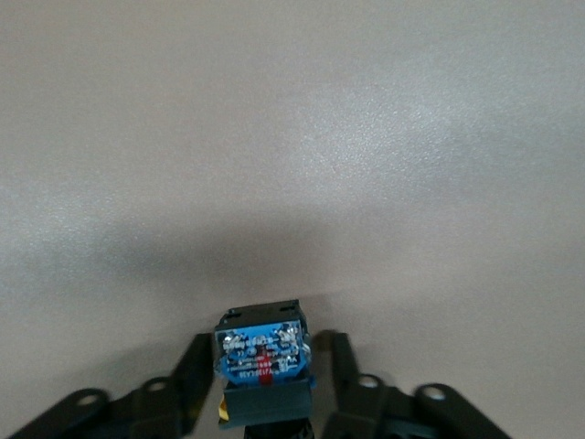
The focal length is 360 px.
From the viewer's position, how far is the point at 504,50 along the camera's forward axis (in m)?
0.153

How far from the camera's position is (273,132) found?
0.511 feet

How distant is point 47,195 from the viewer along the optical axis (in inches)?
6.24

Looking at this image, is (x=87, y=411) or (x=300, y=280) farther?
(x=300, y=280)

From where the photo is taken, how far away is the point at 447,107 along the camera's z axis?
0.155 m

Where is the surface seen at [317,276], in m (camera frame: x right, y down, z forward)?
(0.010, 0.025, 0.160)

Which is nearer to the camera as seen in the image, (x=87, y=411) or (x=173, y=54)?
(x=87, y=411)

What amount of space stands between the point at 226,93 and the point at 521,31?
13.1cm

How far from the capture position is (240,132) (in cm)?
15.6

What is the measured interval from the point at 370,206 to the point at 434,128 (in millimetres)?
44

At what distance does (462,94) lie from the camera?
154 millimetres

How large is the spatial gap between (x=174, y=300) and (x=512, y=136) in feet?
0.552

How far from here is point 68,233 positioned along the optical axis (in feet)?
0.523

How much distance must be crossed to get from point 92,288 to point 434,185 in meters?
0.162

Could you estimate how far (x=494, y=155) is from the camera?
0.156 metres

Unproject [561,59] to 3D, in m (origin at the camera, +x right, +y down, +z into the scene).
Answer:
(0.116, -0.070, 0.153)

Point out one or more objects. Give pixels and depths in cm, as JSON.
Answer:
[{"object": "button", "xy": [262, 351], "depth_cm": 13.2}]
